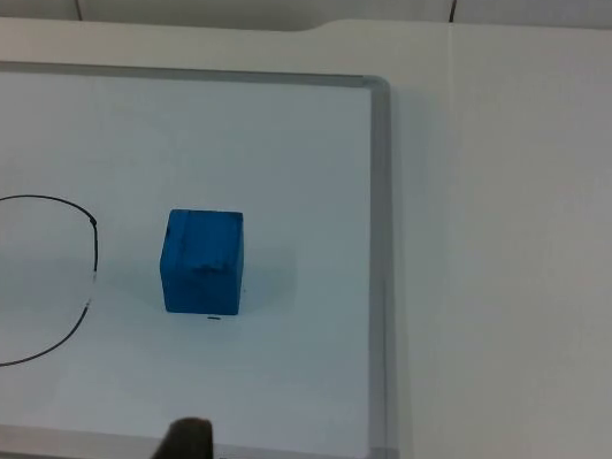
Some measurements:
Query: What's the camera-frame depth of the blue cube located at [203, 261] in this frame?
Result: 44.2 centimeters from the camera.
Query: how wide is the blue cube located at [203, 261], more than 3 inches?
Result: No
